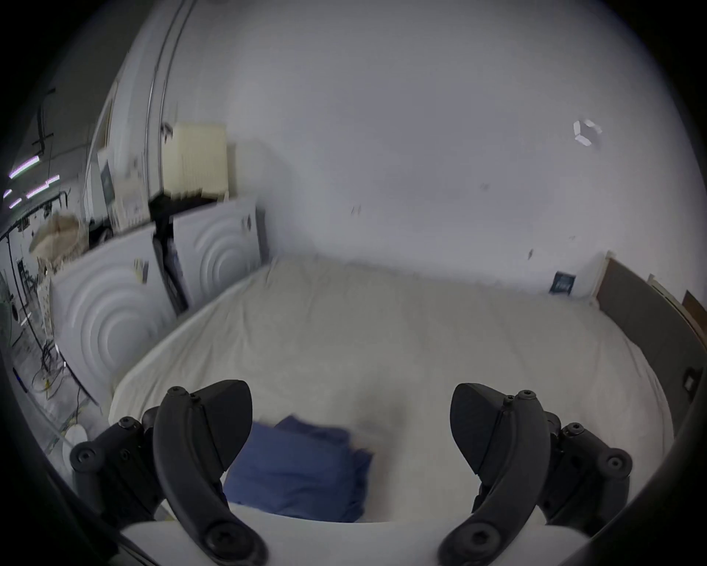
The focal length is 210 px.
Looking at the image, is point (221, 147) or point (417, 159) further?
point (221, 147)

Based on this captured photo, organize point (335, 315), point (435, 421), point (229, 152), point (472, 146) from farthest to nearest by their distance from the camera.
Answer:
point (229, 152), point (472, 146), point (335, 315), point (435, 421)

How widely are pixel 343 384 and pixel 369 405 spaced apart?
80mm

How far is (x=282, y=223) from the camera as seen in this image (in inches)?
50.09

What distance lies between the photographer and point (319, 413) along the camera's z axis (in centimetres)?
38.0

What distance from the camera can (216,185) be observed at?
104.7cm

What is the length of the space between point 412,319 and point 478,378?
293 millimetres

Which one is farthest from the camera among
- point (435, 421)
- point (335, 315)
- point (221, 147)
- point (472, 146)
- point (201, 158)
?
point (221, 147)

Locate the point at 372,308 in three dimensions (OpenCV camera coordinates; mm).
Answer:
(67, 86, 730)

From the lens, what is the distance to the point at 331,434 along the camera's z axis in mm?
338

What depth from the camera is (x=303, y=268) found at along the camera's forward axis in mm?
1013

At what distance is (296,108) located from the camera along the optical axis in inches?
35.68

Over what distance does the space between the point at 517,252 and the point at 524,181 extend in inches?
14.79

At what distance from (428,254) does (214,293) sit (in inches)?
45.08

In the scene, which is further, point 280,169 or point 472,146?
point 280,169

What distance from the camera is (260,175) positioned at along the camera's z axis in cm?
116.5

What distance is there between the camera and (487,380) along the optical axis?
1.419 ft

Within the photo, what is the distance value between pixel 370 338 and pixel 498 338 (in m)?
0.433

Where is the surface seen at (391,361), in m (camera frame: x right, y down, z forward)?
(0.098, 0.200, 0.514)

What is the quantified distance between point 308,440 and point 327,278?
68.8 centimetres

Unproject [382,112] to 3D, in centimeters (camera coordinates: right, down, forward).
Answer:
(14.0, -85.0, 80.8)

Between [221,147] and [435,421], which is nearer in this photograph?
[435,421]

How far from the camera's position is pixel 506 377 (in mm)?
431
